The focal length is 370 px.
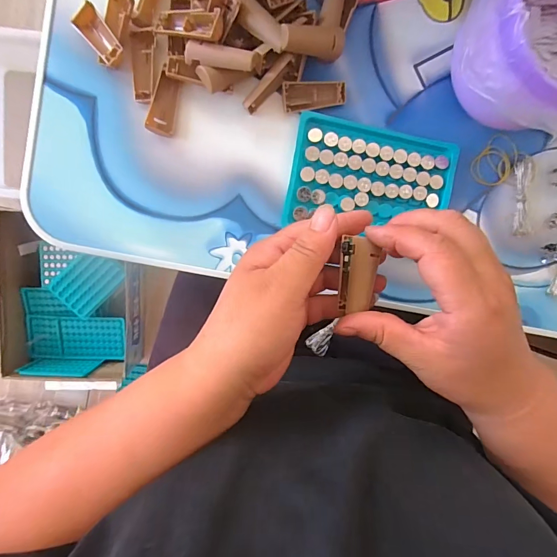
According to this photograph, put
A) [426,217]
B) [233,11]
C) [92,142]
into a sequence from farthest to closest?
[92,142] > [233,11] > [426,217]

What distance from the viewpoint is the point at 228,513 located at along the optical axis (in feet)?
0.564

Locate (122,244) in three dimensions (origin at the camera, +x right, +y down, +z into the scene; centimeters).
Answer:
(-12.6, -2.8, 29.6)

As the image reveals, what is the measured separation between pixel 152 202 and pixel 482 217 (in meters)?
0.275

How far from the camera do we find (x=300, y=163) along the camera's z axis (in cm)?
28.8

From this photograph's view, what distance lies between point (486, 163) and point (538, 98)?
0.084 m

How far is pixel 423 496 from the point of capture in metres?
0.194

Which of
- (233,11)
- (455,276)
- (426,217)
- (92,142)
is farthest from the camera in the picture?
(92,142)

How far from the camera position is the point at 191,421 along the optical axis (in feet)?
0.651

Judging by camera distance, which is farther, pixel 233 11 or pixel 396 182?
pixel 396 182

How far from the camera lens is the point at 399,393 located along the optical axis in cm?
27.3

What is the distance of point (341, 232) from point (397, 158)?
0.335 ft

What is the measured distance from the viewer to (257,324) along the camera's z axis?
0.192 m

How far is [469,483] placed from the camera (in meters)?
0.205

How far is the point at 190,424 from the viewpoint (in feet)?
0.656

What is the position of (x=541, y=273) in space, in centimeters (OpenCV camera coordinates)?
(22.9, -0.4, 32.0)

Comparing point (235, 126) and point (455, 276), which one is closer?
point (455, 276)

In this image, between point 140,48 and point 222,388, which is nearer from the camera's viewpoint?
point 222,388

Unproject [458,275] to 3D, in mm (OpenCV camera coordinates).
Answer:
(94, -1, 191)

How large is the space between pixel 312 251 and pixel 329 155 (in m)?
0.121

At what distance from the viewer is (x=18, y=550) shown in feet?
0.619

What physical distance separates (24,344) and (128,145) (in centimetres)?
61.8
